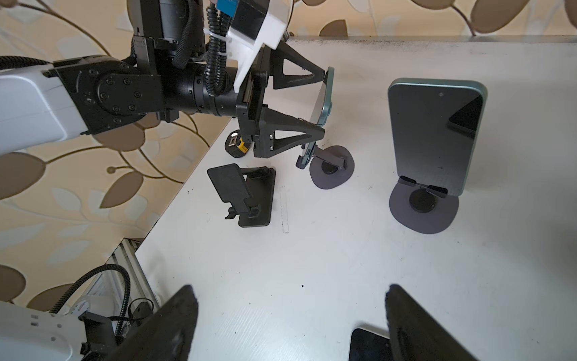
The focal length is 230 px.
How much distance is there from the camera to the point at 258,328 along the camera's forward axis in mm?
363

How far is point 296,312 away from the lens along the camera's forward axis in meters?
0.35

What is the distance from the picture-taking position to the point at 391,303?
91 mm

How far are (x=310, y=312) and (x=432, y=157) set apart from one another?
25.5 centimetres

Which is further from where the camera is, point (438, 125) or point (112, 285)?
point (112, 285)

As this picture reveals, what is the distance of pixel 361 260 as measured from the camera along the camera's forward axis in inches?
13.06

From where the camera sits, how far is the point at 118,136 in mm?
528

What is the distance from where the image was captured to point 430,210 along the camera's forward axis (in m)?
0.31

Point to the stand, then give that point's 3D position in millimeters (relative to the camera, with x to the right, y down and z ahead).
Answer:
[332,170], at (81, -19, 409)

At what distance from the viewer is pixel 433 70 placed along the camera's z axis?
40.1 centimetres

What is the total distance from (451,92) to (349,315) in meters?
0.28

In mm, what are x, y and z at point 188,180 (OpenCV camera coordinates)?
(-266, -2, 608)

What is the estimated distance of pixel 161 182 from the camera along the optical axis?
25.20 inches

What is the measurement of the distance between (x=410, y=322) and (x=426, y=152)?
0.655 ft

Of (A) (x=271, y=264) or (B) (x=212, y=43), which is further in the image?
(A) (x=271, y=264)

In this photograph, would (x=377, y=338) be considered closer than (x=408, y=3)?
Yes

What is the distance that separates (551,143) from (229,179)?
0.45 meters

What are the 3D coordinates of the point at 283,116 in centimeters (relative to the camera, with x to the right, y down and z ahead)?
(-0.5, -6.6, 24.2)
